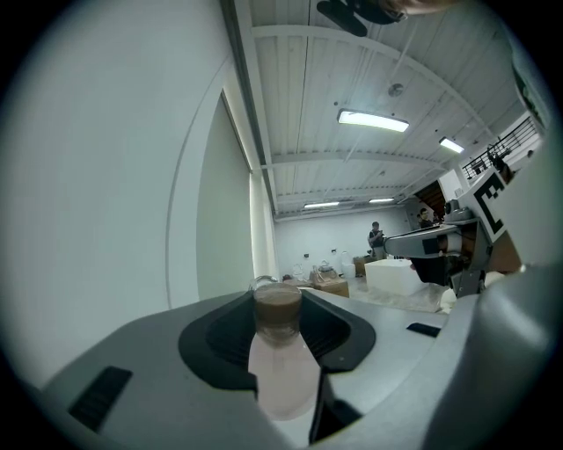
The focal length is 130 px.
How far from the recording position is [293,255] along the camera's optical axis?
4.89 metres

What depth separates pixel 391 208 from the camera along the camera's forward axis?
5.05 meters

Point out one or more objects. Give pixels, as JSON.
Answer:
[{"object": "bottle", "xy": [284, 373]}]

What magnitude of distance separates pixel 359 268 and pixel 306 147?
15.088ft

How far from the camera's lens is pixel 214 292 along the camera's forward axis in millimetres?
642

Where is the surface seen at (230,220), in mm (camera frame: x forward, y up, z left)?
(1085, 33, 423)

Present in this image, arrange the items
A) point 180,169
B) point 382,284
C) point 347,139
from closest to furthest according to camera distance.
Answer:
point 180,169
point 347,139
point 382,284

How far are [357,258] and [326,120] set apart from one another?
474.2 centimetres

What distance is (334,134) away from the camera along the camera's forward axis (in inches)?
75.32

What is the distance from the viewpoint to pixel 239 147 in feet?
5.09

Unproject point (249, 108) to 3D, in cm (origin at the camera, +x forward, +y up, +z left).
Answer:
(134.0, 146.5, 39.7)

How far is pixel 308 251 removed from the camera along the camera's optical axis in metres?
4.90

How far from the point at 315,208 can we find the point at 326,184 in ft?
4.71

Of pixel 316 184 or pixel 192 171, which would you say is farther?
pixel 316 184

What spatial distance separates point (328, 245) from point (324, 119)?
4.26m

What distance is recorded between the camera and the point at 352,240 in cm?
493.4

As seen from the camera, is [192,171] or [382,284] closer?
[192,171]

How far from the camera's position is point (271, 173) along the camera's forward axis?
8.349ft
